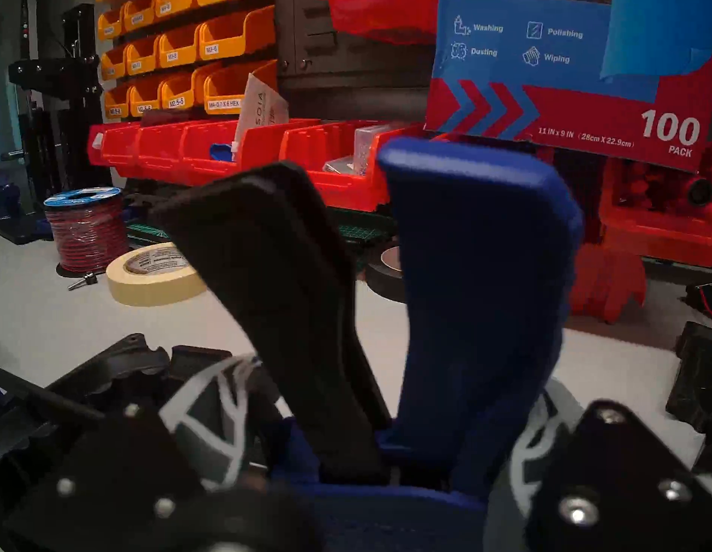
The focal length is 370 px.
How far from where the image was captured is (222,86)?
0.51 m

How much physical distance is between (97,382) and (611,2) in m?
0.35

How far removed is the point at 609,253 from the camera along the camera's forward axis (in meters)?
0.27

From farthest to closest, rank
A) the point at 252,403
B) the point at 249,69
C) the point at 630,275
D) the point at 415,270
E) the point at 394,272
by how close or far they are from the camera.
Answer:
the point at 249,69 > the point at 394,272 > the point at 630,275 > the point at 252,403 > the point at 415,270

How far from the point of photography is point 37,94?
1.902ft

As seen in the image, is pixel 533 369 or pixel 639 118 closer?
pixel 533 369

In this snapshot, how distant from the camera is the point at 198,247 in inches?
2.58

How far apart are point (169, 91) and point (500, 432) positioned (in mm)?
664

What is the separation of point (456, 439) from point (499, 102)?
21.4 cm

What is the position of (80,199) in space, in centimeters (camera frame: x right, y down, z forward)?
(-31.8, -8.4, 38.7)

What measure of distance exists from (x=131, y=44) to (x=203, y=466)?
751mm

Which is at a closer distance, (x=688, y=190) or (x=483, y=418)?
(x=483, y=418)

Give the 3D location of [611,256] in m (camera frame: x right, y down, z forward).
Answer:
(0.207, -0.014, 0.274)

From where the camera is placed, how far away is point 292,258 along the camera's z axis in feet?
0.21

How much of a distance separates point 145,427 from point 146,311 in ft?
1.02

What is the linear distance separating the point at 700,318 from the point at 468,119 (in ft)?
1.02

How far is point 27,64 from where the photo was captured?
0.45 meters

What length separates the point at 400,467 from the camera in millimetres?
99

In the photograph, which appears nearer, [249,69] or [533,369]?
[533,369]

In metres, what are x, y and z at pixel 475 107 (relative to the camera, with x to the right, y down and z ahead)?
(0.079, -0.111, 0.228)

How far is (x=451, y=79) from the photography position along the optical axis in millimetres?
227

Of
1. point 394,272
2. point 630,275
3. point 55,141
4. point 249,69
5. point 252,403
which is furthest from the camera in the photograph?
point 55,141

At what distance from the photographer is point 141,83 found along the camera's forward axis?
0.58m
